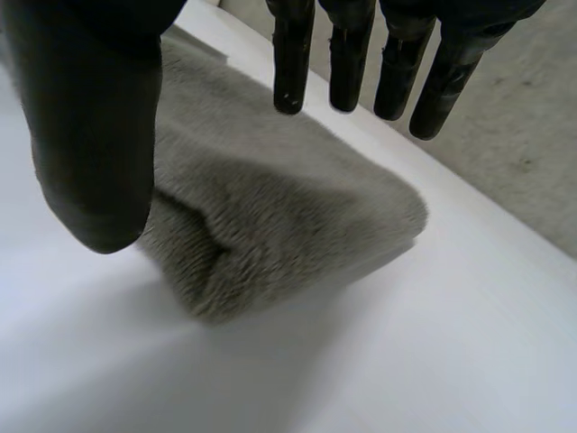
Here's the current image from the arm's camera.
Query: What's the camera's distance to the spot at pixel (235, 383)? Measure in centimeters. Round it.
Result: 21 centimeters
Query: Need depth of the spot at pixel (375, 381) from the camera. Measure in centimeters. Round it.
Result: 25 centimeters
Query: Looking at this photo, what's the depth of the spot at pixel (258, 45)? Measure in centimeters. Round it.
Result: 75 centimeters
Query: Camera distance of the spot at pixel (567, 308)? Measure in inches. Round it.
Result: 17 inches
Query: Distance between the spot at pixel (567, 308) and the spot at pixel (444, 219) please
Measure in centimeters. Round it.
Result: 17 centimeters
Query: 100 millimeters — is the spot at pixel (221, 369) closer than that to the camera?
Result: no
